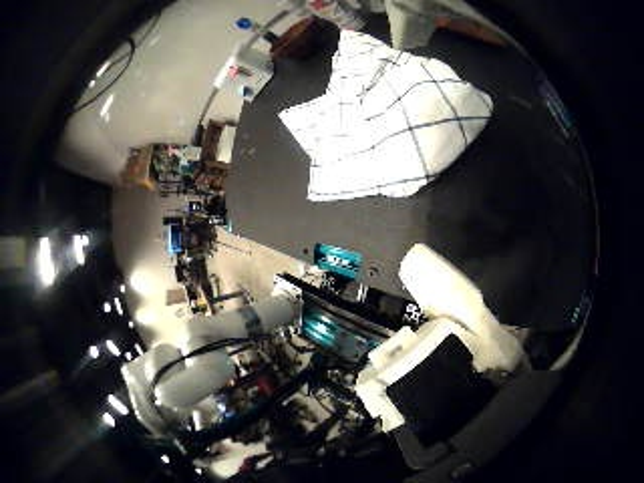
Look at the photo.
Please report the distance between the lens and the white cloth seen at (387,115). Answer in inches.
5.8 inches
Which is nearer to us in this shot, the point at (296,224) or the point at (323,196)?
The point at (323,196)
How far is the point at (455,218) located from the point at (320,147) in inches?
9.0 inches
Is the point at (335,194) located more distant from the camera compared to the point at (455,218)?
Yes
